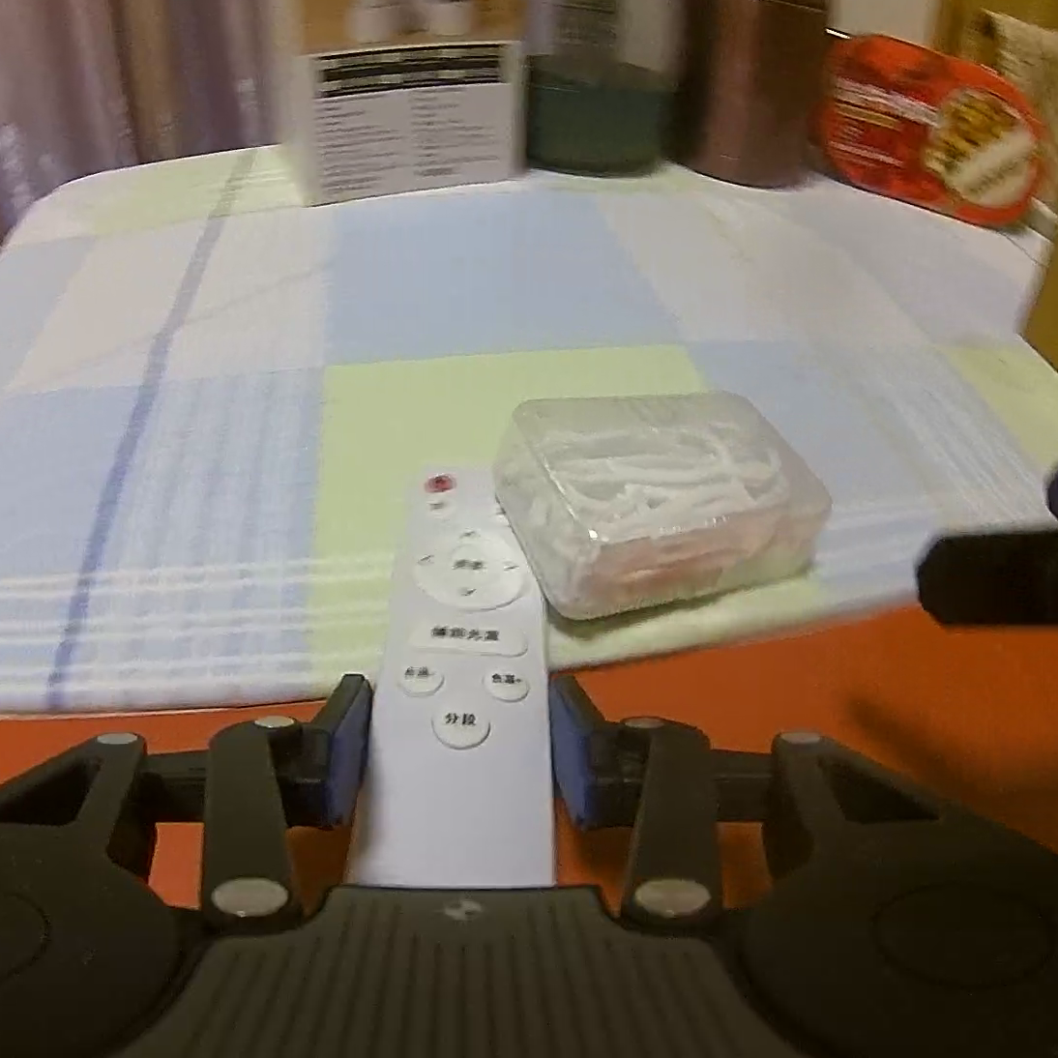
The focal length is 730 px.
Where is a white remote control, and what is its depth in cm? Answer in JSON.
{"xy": [467, 665], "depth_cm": 16.2}
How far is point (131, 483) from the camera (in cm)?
22.8
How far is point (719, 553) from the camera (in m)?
0.18
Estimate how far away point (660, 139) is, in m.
0.43
